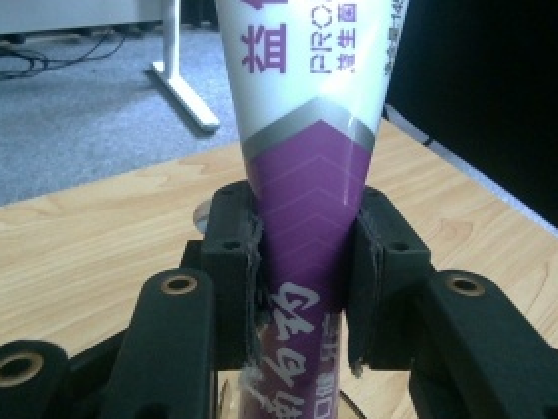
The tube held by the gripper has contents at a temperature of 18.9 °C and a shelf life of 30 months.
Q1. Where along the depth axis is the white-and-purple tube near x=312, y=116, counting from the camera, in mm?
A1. 80

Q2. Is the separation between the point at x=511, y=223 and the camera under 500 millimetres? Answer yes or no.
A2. yes

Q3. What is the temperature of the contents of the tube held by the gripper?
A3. The contents of the tube are at 18.9 °C.

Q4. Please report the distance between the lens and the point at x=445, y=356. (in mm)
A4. 65

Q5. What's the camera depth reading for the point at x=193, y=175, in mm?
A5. 372

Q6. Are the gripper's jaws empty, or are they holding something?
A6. The jaws are holding a tube between them.

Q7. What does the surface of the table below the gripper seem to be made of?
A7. Wood or wood-look laminate

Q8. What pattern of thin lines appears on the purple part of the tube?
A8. Upward-pointing chevrons

